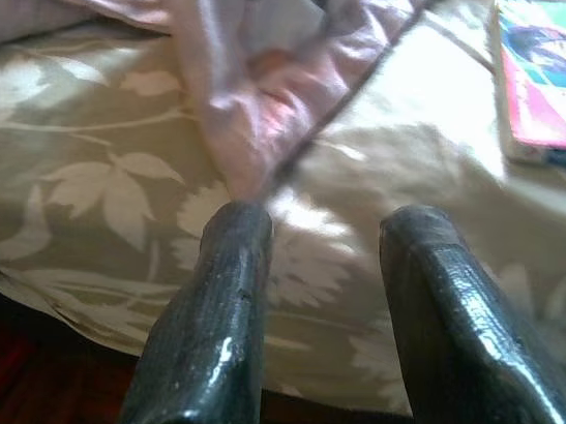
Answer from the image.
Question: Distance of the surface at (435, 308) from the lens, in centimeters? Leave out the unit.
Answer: 6.4

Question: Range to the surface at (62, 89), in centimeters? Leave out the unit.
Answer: 26.8

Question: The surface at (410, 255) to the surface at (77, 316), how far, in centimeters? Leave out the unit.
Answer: 33.9

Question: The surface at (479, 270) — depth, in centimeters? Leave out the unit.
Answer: 6.8

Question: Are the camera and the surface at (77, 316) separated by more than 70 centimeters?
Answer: nope

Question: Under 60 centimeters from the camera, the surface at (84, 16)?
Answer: yep

